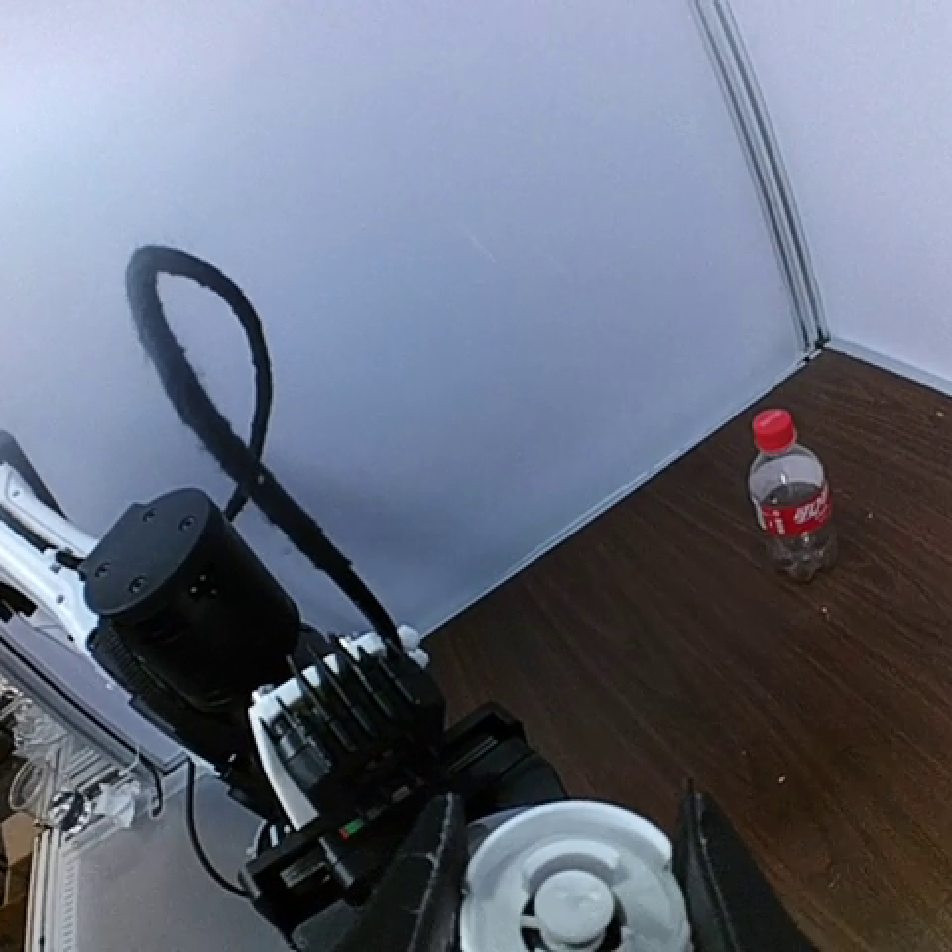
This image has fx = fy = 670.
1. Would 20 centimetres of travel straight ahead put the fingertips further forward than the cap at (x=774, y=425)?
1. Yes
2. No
2.
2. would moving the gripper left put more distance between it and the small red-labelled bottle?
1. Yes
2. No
1.
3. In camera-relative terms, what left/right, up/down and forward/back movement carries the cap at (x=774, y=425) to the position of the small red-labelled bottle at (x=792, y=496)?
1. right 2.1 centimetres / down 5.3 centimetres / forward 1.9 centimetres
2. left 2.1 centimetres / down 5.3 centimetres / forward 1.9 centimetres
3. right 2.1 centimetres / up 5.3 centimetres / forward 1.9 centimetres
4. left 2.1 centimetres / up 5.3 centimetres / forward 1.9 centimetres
1.
